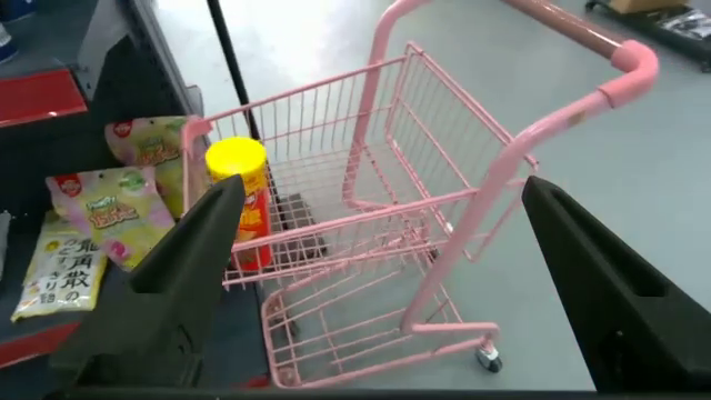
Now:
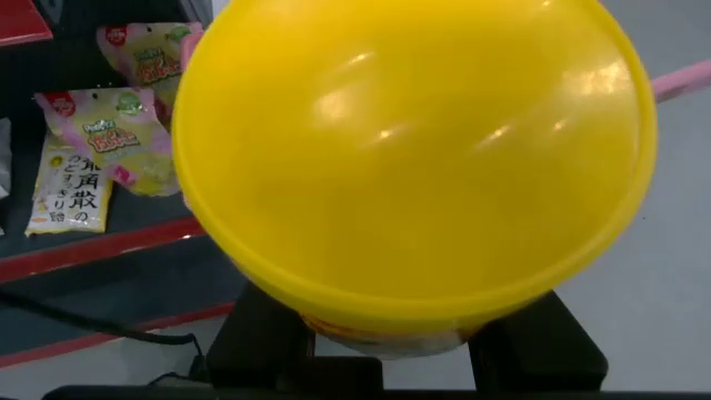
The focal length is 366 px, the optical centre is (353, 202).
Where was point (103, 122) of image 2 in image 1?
[106, 199]
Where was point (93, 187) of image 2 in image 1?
[87, 266]
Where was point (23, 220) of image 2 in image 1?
[10, 307]
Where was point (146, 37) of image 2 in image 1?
[148, 128]
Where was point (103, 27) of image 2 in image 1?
[112, 123]
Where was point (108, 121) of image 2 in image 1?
[111, 197]
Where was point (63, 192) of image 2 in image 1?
[56, 274]
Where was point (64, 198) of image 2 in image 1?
[57, 279]
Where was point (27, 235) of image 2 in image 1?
[13, 320]
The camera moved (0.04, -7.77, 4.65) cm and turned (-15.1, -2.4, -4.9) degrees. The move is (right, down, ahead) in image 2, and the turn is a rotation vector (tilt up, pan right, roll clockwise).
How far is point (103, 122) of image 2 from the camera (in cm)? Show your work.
Same point in image 1: (106, 199)
Lens distortion: small
Without the rotation = (106, 199) rotated by (15.1, 2.4, 4.9) degrees = (123, 80)
Disparity in y = 80 − 122 = -42 px
Pixels from centre = 80 − 202 = -122 px
Depth = (focal length × move down − pixels from centre × move ahead) / disparity = (366 × (-7.77) − (-122) × 4.65) / (-42) = (-2843.82 − (-567.3)) / (-42) = -2276.52 / (-42) = 54.2 cm
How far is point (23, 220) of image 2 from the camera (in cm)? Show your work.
Same point in image 1: (10, 307)
Lens distortion: small
Without the rotation = (10, 307) rotated by (15.1, 2.4, 4.9) degrees = (44, 179)
Disparity in y = 179 − 220 = -41 px
Pixels from centre = 179 − 202 = -23 px
Depth = (focal length × move down − pixels from centre × move ahead) / disparity = (366 × (-7.77) − (-23) × 4.65) / (-41) = (-2843.82 − (-106.95)) / (-41) = -2736.87 / (-41) = 66.8 cm
